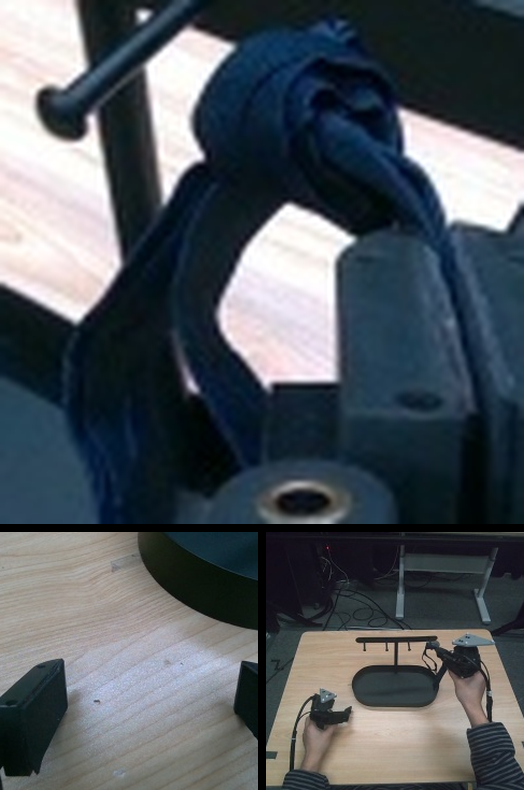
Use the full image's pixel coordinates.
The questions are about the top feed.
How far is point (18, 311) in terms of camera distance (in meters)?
0.357

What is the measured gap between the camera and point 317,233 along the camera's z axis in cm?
41.5

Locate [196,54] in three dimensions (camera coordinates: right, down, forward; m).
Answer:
(-0.027, -0.090, 0.499)

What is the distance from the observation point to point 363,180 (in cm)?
12.4

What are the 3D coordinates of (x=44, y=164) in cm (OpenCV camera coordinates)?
(-8.3, -3.7, 45.1)

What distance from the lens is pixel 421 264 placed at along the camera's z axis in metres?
0.107

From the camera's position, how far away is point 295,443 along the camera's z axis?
0.298 feet

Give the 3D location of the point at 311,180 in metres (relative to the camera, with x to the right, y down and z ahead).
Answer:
(0.006, -0.009, 0.129)

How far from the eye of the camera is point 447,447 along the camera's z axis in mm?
79

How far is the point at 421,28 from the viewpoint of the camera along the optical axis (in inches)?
6.75

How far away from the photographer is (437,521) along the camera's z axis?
3.14 inches

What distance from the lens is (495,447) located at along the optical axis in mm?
81
